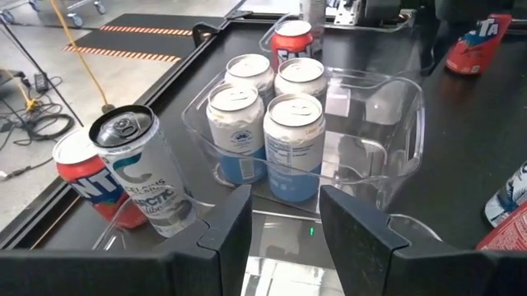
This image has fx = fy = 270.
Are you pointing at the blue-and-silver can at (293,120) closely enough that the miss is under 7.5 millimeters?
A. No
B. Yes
A
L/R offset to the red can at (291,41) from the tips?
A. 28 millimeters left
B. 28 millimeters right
B
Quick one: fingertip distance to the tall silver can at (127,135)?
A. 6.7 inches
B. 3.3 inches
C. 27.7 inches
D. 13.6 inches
A
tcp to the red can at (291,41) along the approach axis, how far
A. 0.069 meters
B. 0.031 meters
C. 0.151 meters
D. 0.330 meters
D
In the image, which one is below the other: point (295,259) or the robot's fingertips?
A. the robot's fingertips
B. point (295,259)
B
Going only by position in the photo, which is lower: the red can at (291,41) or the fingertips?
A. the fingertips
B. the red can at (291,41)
A
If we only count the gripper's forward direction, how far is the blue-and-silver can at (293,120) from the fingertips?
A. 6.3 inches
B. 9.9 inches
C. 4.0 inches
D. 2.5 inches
A
